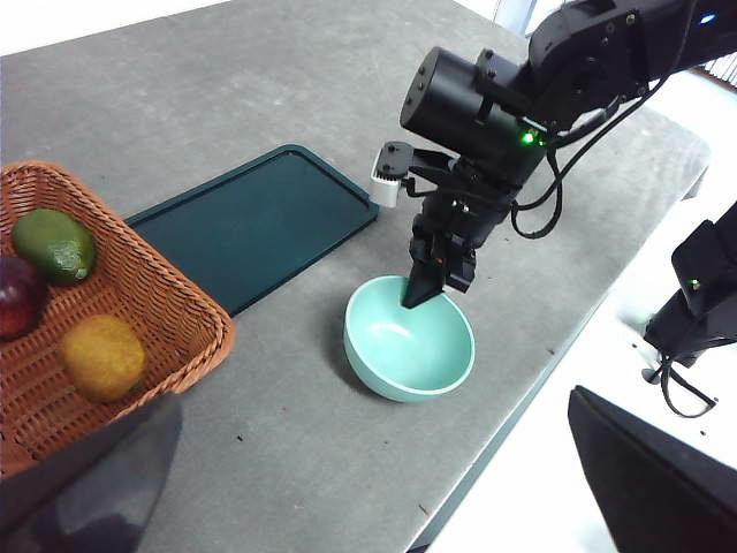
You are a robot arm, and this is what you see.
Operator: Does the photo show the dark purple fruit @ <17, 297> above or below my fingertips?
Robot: above
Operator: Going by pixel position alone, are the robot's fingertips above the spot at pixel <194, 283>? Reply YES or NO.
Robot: NO
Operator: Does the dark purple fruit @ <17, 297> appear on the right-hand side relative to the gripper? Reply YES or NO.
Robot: NO
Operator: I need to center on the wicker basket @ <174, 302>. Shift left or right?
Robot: left
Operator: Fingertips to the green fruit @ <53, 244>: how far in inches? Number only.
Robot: 17
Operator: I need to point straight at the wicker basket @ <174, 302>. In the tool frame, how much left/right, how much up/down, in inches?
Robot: left 7, down 4
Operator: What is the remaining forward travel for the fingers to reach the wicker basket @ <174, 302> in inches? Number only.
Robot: 12
